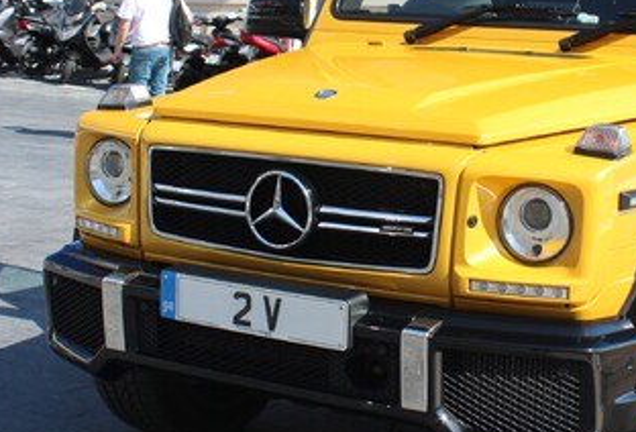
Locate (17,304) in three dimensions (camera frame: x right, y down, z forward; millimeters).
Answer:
(-1391, 408, 6187)

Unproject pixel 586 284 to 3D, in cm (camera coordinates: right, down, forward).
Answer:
(63, 16, 302)

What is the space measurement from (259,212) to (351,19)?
4.91ft

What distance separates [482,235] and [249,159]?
69 cm

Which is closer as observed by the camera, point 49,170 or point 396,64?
point 396,64

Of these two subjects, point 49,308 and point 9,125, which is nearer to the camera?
point 49,308

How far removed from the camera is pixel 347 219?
3.30 m

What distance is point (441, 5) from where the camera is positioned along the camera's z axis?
14.8 ft

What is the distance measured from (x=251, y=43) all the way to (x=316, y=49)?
9.14 meters

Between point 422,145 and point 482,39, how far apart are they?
1208 mm

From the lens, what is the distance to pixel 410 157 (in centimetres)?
320

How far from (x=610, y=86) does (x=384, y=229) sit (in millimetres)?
872

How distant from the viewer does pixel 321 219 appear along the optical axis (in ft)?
10.9

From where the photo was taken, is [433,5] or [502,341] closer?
[502,341]

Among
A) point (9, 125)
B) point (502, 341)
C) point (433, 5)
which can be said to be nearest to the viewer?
point (502, 341)

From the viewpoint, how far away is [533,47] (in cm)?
424

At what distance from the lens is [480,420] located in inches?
124

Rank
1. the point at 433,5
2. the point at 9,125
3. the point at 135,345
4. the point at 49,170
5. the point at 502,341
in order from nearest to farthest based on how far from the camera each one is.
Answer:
the point at 502,341 → the point at 135,345 → the point at 433,5 → the point at 49,170 → the point at 9,125

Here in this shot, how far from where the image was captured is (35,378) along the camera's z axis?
5109 millimetres

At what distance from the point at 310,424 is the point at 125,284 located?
1.36 m

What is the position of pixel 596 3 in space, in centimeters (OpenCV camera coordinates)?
(94, -72, 429)

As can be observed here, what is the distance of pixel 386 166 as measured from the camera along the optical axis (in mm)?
3214

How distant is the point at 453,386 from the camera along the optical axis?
3.14 m
